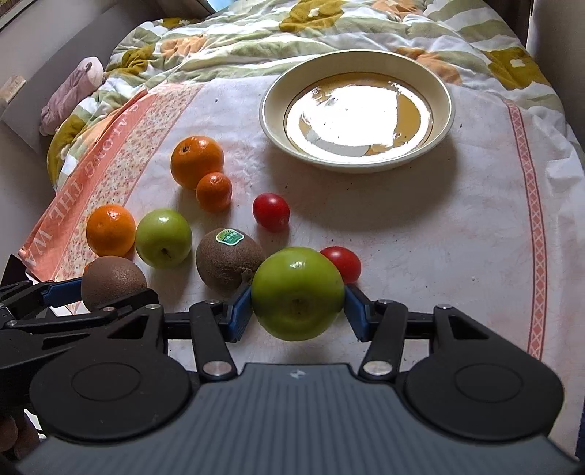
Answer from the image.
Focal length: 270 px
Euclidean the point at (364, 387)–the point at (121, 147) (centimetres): 48
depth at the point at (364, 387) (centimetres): 5
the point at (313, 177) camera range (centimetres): 25
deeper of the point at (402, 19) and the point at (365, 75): point at (402, 19)
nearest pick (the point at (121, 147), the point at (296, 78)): point at (296, 78)
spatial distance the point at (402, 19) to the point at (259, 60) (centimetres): 53
